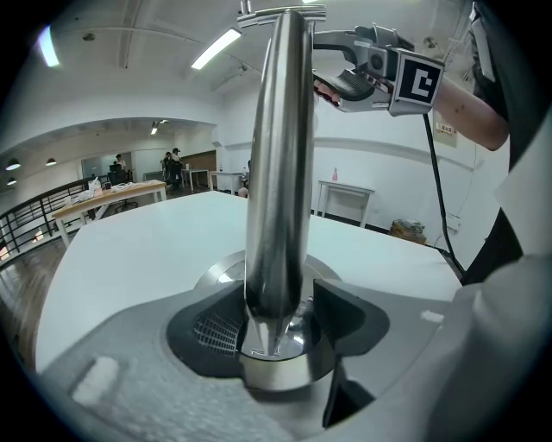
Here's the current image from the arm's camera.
Question: What distance separates the point at [335, 189] from the camera?
Answer: ~186 centimeters

Question: Does the point at [173, 224] sit beyond the 20 centimeters mark from the camera?
Answer: Yes

Question: Checking: how far is the point at [170, 274] from my camera right now?
Answer: ~15 centimeters

Question: The point at [186, 175] vs the point at [183, 273]: how much deeper into the scene is the first?
Answer: ~462 centimeters

Question: Please report the distance between the lens and the point at [324, 149].
Answer: ~213 centimeters

Question: Is the gap between the camera and the point at [240, 123] smaller than 150 centimeters?
Answer: No

